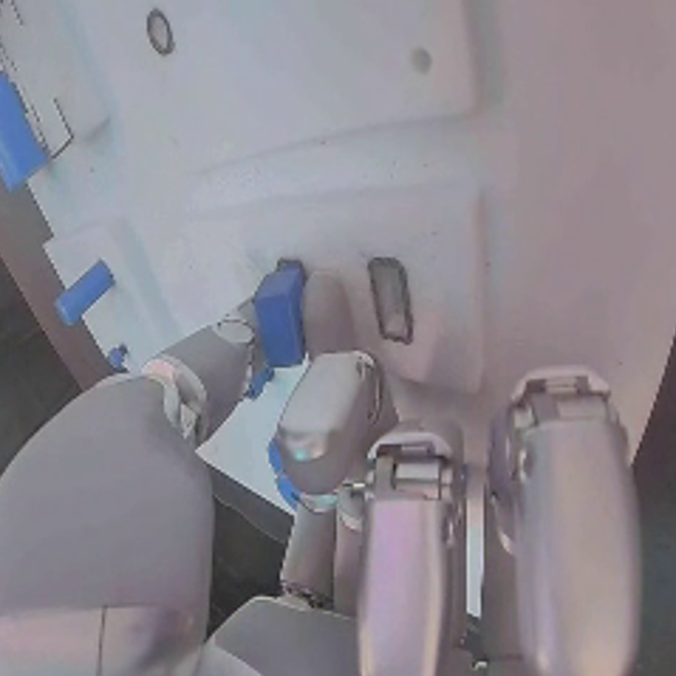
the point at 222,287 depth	16.6 centimetres.
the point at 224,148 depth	11.6 centimetres.
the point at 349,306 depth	12.5 centimetres.
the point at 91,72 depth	13.4 centimetres.
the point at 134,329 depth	23.6 centimetres.
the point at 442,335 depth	11.2 centimetres.
